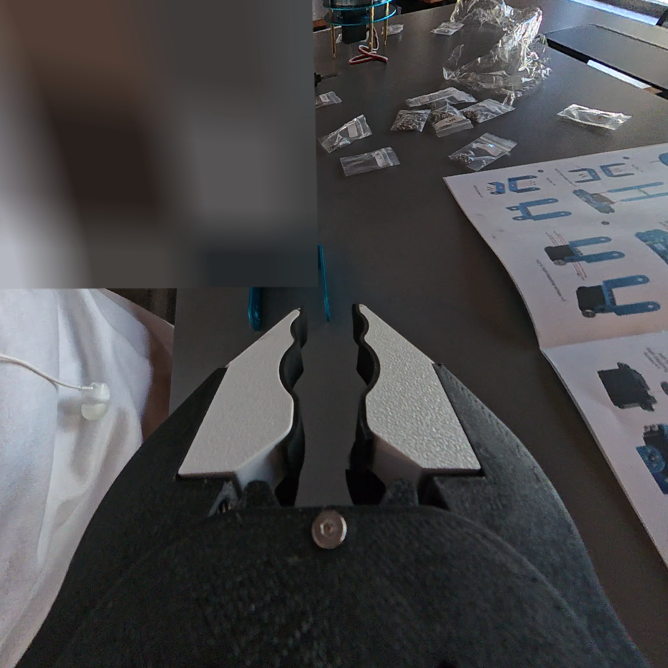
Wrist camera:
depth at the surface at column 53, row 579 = 0.133 metres.
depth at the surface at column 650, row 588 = 0.123 metres.
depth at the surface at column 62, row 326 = 0.169 metres.
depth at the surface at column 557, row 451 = 0.154 metres.
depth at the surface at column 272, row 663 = 0.037 metres.
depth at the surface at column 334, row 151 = 0.340 metres.
